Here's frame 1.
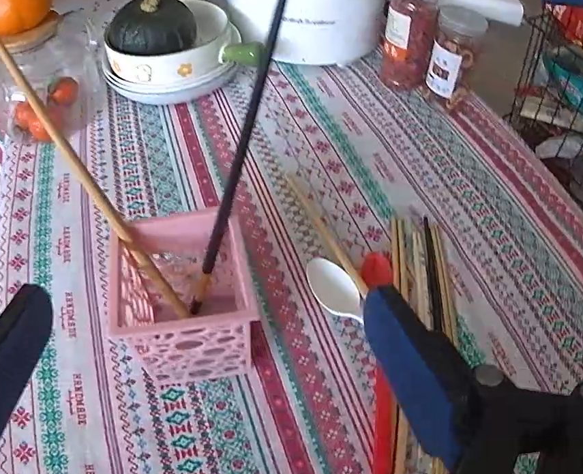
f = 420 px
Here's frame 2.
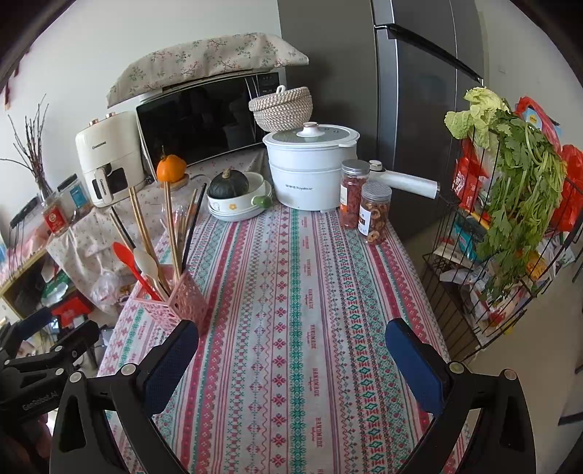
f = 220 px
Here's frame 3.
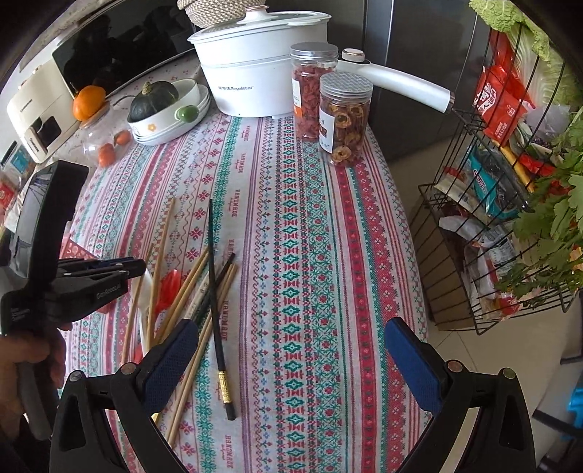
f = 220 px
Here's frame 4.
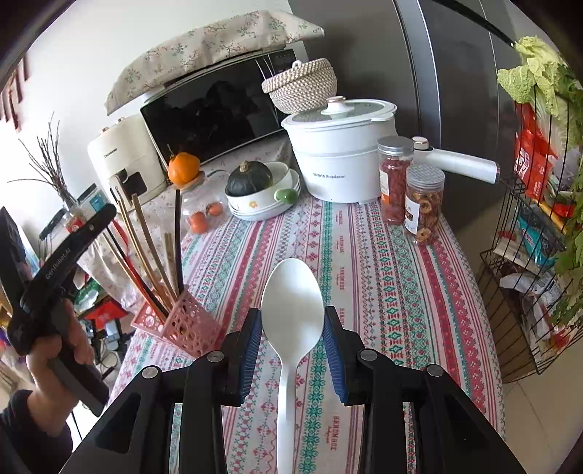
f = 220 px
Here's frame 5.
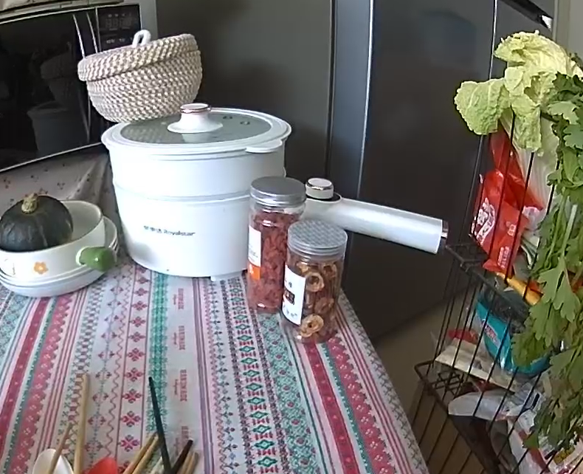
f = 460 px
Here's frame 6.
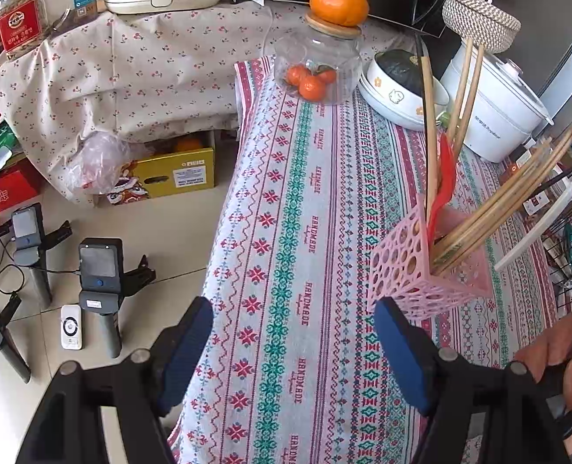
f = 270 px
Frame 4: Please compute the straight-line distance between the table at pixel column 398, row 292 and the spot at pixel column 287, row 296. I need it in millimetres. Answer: 219
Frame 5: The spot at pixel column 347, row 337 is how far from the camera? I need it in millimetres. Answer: 492
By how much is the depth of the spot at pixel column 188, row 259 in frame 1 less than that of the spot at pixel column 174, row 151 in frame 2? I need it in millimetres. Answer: 276
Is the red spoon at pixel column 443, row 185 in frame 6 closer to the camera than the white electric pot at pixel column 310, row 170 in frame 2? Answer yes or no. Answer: yes
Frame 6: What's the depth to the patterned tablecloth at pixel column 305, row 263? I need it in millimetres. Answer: 256
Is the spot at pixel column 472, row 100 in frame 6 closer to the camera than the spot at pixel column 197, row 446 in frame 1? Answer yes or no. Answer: yes
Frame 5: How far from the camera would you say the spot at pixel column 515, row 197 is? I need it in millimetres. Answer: 433
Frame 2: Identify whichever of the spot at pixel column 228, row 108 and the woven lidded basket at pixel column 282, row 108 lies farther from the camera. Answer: spot at pixel column 228, row 108
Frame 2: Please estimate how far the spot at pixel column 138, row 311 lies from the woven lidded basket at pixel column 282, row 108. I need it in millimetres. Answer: 557
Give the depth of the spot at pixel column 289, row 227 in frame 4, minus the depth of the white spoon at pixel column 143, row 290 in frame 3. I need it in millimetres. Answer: 216
